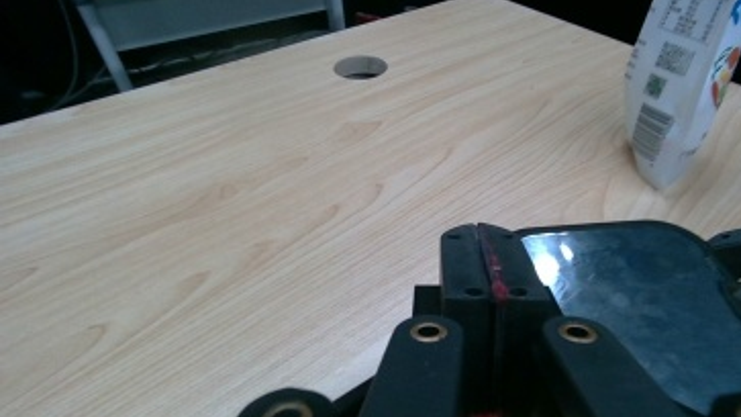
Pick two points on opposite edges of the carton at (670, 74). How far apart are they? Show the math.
Physical size ≈ 6.3 cm
Edge pixels: (629, 58), (723, 96)
Size in the image = sqrt((723 - 629)^2 + (96 - 58)^2) = 101 px
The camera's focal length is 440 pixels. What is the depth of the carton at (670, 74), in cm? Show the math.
Depth = focal length * physical size / size in the image = 440 * 6.3 / 101 = 27.4 cm
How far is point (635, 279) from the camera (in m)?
0.106
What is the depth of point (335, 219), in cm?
26.7
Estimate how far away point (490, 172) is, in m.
0.303
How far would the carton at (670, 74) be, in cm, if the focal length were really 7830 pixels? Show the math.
Depth = focal length * physical size / size in the image = 7830 * 6.3 / 101 = 488.4 cm
